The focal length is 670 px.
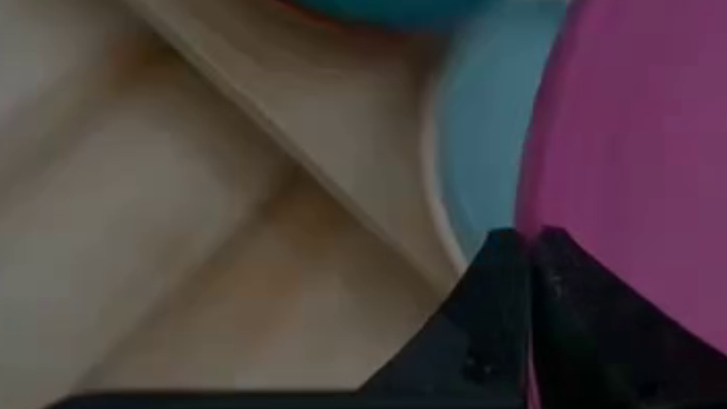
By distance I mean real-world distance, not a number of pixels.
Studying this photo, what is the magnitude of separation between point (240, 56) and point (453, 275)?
0.442ft

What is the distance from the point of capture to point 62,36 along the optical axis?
288mm

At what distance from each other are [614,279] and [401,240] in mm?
223

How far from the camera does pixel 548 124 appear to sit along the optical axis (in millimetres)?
108

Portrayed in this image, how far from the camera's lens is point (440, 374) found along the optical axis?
62mm

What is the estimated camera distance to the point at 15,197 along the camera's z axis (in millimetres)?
274

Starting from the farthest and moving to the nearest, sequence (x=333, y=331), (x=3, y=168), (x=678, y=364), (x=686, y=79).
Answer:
(x=333, y=331)
(x=3, y=168)
(x=686, y=79)
(x=678, y=364)

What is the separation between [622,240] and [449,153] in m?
0.177

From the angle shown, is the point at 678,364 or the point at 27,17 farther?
the point at 27,17

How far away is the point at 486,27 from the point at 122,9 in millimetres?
162

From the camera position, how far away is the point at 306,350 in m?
0.318

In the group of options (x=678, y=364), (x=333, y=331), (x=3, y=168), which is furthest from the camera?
(x=333, y=331)

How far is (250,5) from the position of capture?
0.282 meters

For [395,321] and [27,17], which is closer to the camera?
[27,17]

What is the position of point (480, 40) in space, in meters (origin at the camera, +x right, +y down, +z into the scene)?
(0.056, -0.078, 0.310)

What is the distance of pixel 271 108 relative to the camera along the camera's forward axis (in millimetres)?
282

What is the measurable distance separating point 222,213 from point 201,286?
0.032 metres

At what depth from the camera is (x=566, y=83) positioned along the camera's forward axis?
107 mm

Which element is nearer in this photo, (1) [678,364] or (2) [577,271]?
(1) [678,364]

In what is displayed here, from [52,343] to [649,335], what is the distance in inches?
9.97

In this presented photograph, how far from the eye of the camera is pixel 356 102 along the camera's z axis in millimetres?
300

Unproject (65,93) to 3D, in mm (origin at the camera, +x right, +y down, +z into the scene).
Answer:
(-117, -45, 286)

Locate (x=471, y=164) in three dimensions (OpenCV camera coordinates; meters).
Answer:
(0.050, -0.018, 0.302)
